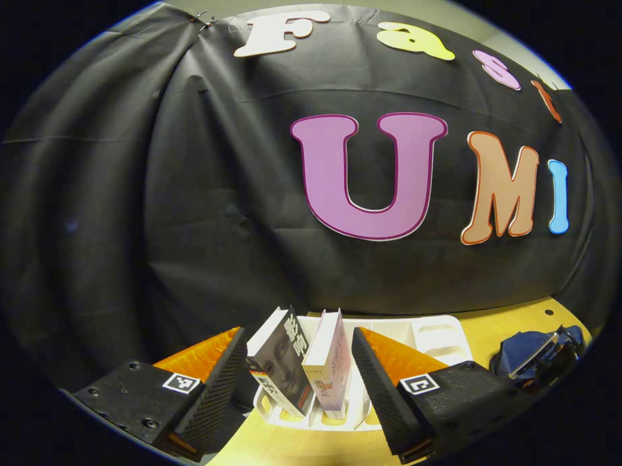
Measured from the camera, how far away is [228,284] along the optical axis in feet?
1.659

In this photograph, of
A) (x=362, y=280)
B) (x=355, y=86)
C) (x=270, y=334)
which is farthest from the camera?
(x=362, y=280)

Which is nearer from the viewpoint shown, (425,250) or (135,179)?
(135,179)

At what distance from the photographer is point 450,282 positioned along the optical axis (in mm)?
505

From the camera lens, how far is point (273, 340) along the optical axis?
0.261 metres

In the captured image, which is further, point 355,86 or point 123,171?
point 355,86

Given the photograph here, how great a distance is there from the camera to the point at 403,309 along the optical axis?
585mm

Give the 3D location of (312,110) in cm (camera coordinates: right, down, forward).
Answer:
(0.7, -32.5, 43.2)

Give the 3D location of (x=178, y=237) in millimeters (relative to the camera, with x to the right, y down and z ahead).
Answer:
(-291, 10, 417)

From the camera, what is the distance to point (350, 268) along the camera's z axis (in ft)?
1.768

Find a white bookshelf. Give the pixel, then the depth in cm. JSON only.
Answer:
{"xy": [434, 332], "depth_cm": 32.0}

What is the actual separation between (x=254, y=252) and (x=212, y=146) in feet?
1.051

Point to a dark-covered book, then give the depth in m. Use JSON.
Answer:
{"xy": [278, 367], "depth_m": 0.246}

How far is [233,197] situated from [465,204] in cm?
54.6

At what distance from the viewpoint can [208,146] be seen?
443 mm

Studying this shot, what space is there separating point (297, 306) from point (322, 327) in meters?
0.389

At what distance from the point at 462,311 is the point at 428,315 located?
0.124 m

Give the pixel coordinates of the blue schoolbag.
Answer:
(519,357)

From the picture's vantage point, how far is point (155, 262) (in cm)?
38.1

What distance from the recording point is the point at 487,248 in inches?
17.30
